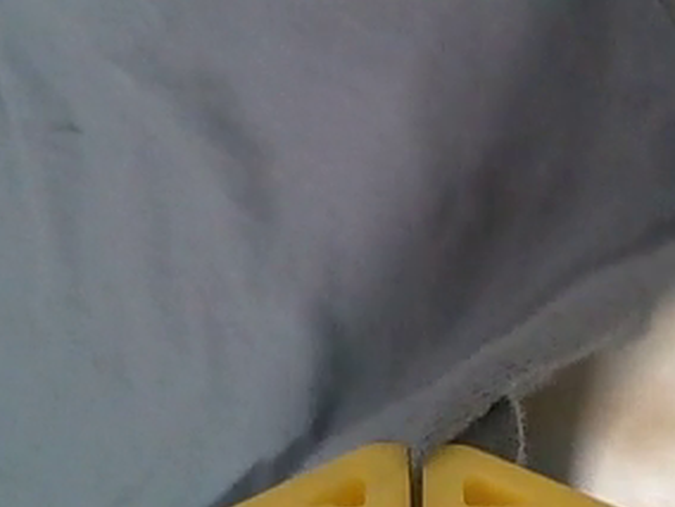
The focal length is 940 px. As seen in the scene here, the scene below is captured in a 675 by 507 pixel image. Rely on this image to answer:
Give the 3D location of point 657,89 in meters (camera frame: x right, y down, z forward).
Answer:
(0.078, -0.040, 0.219)

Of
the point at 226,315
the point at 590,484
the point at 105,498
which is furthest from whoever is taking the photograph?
the point at 105,498

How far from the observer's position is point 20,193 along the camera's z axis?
15.03 inches

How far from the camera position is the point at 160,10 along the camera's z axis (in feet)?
0.997

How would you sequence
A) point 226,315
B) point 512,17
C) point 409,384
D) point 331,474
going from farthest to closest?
point 226,315 > point 409,384 > point 512,17 > point 331,474

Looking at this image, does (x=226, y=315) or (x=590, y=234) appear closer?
(x=590, y=234)

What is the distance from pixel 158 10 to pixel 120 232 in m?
0.087

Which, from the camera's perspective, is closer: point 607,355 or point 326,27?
point 607,355

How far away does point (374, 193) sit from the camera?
27.4 cm

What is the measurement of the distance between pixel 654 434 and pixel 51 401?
253 mm

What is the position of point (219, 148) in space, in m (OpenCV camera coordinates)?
(-0.038, -0.035, 0.307)

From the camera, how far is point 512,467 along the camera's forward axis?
86 millimetres

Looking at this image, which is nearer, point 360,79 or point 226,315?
point 360,79

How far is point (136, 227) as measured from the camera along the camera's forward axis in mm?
343

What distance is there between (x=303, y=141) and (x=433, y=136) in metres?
0.046

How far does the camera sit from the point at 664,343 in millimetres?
236

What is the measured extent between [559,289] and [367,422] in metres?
0.081

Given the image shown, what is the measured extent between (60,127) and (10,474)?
164mm

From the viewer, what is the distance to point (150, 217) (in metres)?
0.338

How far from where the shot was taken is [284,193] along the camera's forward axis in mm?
295

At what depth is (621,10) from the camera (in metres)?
0.220

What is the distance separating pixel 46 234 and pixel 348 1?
6.89 inches

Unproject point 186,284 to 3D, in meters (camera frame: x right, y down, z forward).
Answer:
(-0.052, 0.010, 0.333)
